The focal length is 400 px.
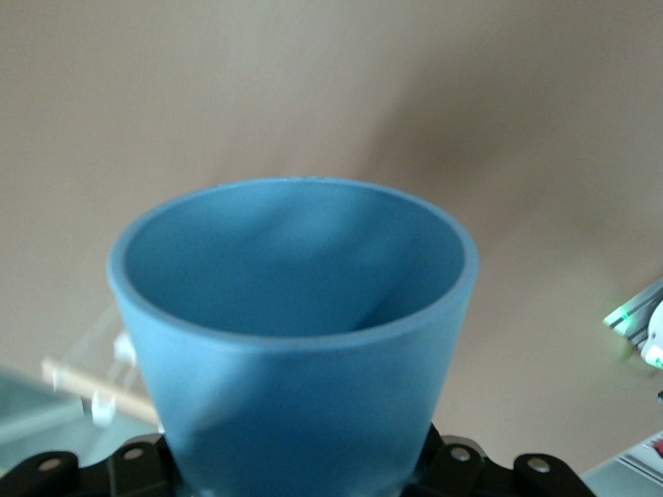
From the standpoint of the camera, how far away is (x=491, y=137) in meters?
0.392

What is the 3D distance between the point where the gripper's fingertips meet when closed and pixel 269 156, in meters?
0.299

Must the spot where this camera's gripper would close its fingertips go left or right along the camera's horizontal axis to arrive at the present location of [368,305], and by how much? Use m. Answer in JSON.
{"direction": "right", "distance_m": 0.023}

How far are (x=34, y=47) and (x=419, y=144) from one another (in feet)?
1.210

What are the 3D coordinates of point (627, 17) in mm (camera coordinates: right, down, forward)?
(248, -200, 339)

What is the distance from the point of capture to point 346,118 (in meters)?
0.388

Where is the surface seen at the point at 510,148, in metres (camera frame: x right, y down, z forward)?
(0.174, -0.104, 0.397)

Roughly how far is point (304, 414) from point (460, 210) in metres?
0.387

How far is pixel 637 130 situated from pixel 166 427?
1.535 ft

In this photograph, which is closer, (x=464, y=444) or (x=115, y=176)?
(x=464, y=444)

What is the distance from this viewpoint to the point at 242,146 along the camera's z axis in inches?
15.96

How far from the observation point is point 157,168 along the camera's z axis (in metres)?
0.420

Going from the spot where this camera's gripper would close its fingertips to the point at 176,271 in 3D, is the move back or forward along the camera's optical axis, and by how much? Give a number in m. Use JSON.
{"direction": "back", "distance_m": 0.039}

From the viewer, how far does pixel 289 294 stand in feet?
0.513

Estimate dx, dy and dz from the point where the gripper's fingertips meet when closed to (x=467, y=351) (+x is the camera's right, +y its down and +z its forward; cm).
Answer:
(18.6, 6.8, 36.5)

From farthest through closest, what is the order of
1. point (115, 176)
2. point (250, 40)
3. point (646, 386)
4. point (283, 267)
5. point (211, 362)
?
point (646, 386) → point (115, 176) → point (250, 40) → point (283, 267) → point (211, 362)

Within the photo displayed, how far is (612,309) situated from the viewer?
1.605ft

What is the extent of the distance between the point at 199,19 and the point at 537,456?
39.5cm

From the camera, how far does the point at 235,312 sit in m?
0.148

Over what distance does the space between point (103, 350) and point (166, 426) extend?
0.541 m

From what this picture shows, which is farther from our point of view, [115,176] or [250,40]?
[115,176]

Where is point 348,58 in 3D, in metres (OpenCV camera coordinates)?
(0.013, -0.176, 0.361)

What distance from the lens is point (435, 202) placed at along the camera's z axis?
428mm

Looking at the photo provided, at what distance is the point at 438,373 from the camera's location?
0.321ft

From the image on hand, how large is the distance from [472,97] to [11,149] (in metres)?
0.470

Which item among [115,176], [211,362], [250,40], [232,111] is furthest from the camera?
[115,176]

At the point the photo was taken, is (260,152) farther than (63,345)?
No
